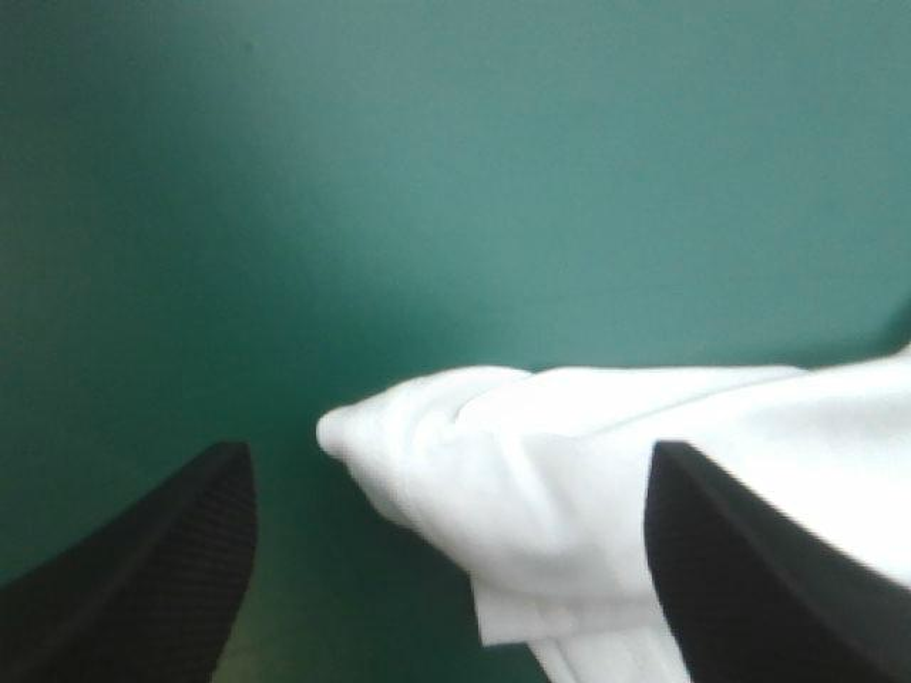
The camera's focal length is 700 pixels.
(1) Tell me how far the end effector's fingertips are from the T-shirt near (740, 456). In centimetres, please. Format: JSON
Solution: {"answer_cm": 9}
